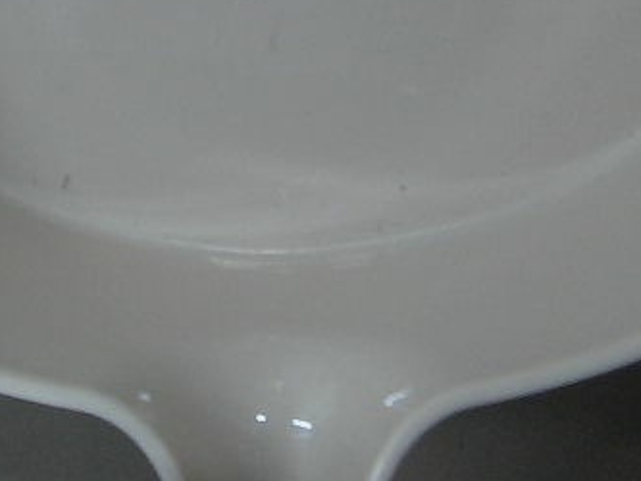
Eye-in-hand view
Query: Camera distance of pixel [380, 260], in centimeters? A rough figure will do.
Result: ~18 centimeters
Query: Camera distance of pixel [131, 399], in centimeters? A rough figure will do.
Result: ~15 centimeters
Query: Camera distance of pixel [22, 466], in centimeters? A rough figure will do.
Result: ~24 centimeters
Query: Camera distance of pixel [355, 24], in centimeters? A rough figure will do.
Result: ~18 centimeters
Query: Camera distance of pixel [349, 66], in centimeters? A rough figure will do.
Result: ~19 centimeters
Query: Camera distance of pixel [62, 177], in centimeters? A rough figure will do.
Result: ~19 centimeters
